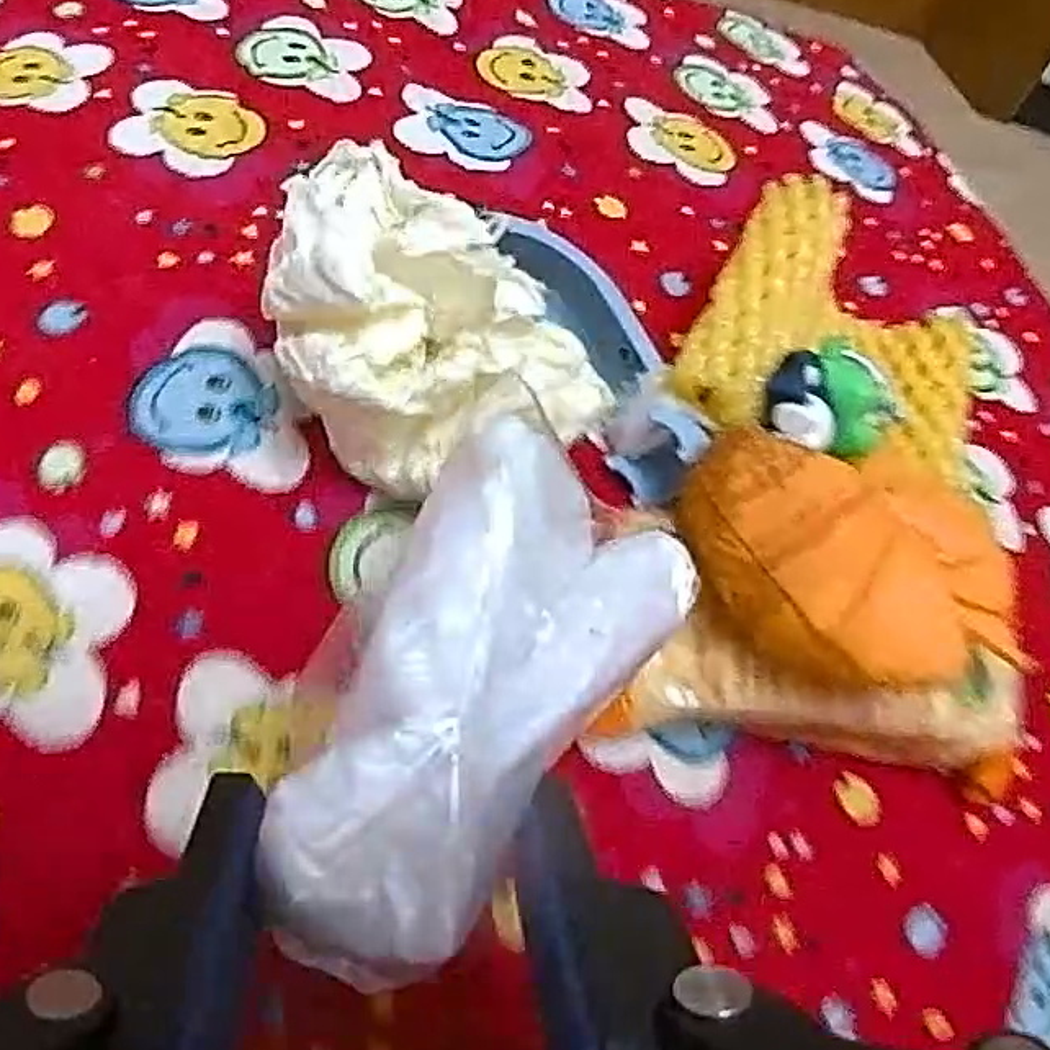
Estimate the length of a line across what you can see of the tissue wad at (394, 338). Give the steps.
True size ~ 4.2 cm
Opposite edges: (303, 404), (511, 256)
Size in pixels = sqrt((511 - 303)**2 + (404 - 256)**2) = 255 px
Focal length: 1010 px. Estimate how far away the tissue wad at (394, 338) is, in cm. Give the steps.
Depth = focal length * true size / size in pixels = 1010 * 4.2 / 255 = 16.6 cm
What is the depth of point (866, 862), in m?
0.166
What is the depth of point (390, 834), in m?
0.096
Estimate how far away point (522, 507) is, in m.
0.116
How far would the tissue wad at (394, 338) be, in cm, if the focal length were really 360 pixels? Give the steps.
Depth = focal length * true size / size in pixels = 360 * 4.2 / 255 = 5.9 cm
